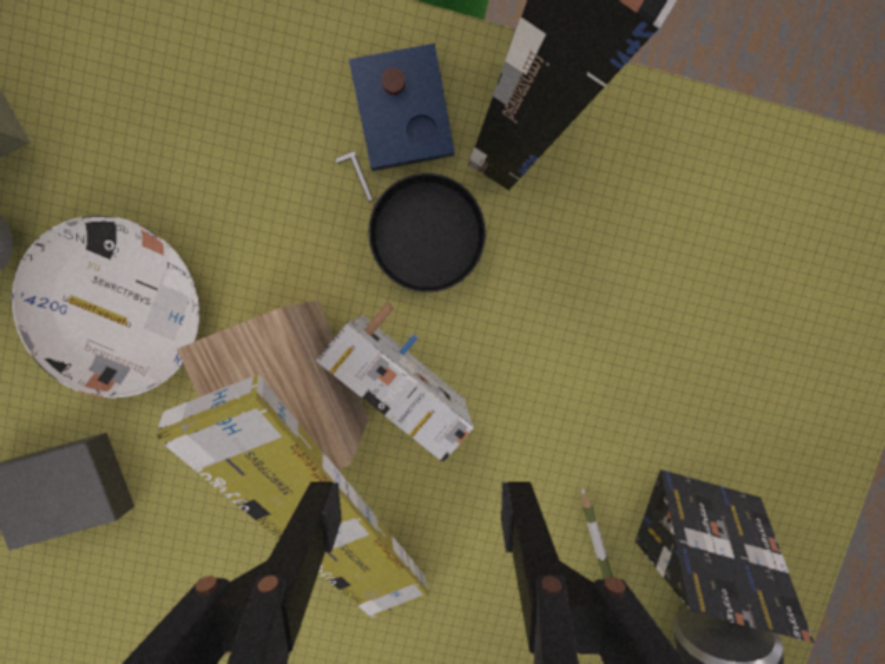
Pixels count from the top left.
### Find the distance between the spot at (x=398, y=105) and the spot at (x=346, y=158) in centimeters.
5.4

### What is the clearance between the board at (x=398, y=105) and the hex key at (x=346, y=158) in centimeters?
0.7

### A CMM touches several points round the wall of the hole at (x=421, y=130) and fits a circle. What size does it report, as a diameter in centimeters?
2.3

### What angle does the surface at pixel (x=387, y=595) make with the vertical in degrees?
57

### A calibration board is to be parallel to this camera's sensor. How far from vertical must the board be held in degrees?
83

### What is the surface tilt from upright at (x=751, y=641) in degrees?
0

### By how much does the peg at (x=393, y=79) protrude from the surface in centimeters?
0.6

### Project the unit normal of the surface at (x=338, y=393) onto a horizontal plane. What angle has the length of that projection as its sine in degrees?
90

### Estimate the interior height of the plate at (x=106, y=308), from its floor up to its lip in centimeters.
1.4

